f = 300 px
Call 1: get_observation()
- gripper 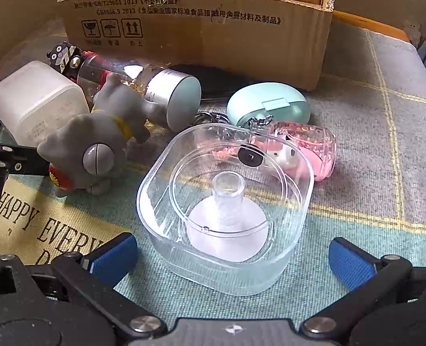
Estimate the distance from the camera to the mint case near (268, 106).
Roughly 19.1cm
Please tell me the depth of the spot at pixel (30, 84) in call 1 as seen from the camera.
Roughly 19.1cm
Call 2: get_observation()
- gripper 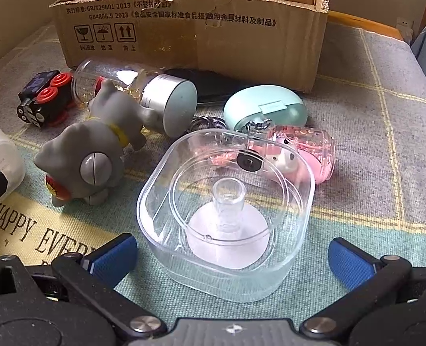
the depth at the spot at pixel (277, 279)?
Roughly 13.0cm
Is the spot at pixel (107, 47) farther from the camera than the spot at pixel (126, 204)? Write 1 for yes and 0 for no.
1
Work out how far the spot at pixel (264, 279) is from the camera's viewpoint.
Roughly 12.5cm
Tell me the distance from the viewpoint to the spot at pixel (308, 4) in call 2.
Roughly 37.1cm
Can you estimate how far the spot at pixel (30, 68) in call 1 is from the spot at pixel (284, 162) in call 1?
Roughly 21.7cm
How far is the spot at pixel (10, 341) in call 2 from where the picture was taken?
Roughly 4.4cm
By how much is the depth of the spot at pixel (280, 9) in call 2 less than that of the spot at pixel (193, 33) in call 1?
4.0cm
